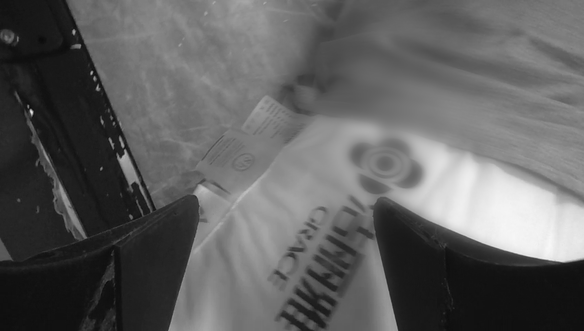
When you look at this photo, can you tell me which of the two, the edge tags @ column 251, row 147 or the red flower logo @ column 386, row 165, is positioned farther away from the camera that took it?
the edge tags
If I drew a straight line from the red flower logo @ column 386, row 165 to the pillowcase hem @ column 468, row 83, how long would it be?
3.0 in
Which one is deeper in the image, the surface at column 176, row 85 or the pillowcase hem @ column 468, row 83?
the surface at column 176, row 85
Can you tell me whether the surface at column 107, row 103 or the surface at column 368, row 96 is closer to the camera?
the surface at column 368, row 96
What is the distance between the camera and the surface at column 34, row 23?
10.1 in
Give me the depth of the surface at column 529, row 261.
2.5 in
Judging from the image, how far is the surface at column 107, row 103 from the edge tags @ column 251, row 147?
6.2 in
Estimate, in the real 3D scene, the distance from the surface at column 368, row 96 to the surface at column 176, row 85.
7.9 in
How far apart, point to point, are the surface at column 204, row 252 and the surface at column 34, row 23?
10.0 in
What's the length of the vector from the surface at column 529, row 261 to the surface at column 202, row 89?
12.3 in
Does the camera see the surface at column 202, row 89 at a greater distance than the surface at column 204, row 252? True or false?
true
